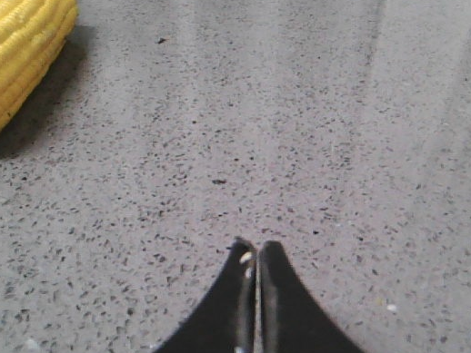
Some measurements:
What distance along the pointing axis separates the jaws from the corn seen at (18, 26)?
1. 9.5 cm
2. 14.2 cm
2
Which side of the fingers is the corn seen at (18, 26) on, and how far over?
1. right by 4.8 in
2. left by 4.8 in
2
